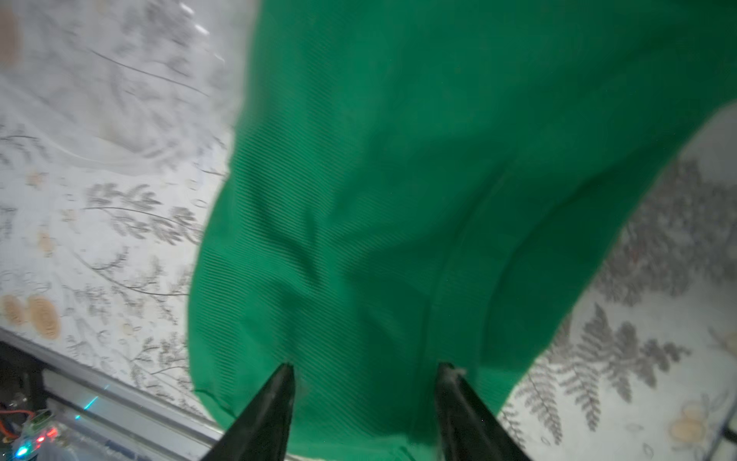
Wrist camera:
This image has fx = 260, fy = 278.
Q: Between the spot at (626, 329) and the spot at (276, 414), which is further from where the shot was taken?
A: The spot at (626, 329) lies farther out.
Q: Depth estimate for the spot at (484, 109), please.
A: Roughly 4.1 inches from the viewpoint.
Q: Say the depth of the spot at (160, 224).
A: Roughly 6.9 inches from the viewpoint.
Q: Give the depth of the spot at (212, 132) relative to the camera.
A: Roughly 6.0 inches.
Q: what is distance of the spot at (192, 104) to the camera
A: Somewhere near 6.0 inches.
